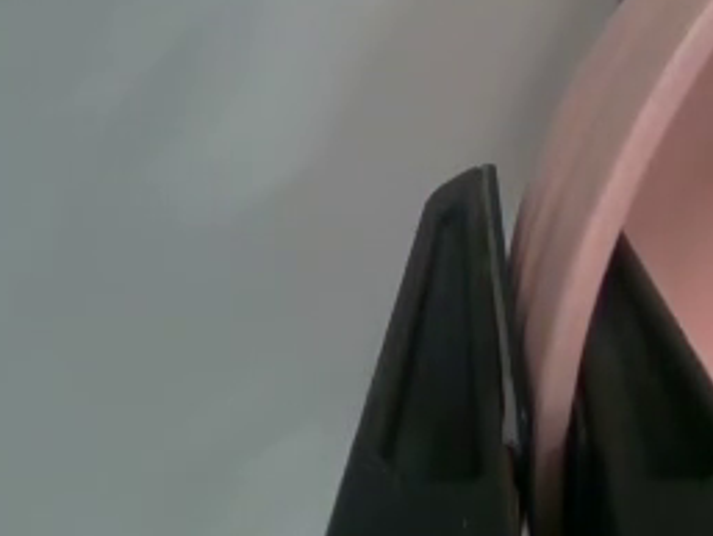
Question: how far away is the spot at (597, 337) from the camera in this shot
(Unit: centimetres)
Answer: The camera sees the spot at (597, 337) at a depth of 8.8 cm.

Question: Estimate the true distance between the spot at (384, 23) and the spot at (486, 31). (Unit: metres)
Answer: The distance from the spot at (384, 23) to the spot at (486, 31) is 0.025 m.

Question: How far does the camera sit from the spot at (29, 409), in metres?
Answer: The distance between the lens and the spot at (29, 409) is 0.154 m.

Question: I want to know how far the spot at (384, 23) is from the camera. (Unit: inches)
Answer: From where the picture was taken, the spot at (384, 23) is about 5.7 in away.

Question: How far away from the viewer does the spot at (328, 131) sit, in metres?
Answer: The spot at (328, 131) appears at a camera distance of 0.153 m.

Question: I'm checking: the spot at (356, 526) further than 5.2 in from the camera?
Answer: No

